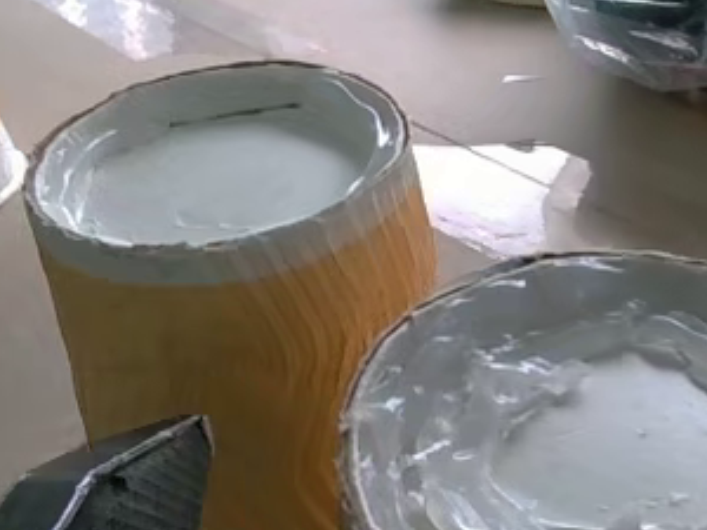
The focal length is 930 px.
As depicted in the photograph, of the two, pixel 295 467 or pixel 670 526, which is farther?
pixel 295 467

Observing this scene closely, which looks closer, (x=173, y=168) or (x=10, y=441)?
(x=173, y=168)

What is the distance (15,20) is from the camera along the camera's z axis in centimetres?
43.6

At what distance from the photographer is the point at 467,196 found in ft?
0.924

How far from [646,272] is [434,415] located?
2.9cm

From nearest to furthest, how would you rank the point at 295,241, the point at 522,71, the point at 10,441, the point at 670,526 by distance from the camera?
the point at 670,526 → the point at 295,241 → the point at 10,441 → the point at 522,71

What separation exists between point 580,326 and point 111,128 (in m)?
0.078

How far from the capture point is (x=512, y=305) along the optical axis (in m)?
0.096

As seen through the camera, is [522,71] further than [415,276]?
Yes

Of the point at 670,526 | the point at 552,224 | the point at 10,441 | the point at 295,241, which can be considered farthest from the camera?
the point at 552,224

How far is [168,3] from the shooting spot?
439 mm

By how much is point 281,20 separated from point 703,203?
21.5cm

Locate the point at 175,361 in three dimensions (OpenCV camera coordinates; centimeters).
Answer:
(-2.3, 1.3, 12.2)

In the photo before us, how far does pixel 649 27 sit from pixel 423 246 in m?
0.178

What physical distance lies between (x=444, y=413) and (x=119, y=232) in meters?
0.056

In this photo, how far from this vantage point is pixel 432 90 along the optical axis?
34.2 centimetres

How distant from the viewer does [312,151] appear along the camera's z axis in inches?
5.36

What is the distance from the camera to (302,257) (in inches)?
4.59

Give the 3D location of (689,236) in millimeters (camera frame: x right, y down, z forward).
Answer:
(94, -8, 253)

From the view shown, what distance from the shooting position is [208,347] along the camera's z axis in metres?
0.121

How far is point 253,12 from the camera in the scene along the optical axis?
0.420m

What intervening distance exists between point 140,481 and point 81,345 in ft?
0.156

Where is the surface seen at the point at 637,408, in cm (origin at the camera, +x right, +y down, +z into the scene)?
(2.7, 1.4, 8.6)
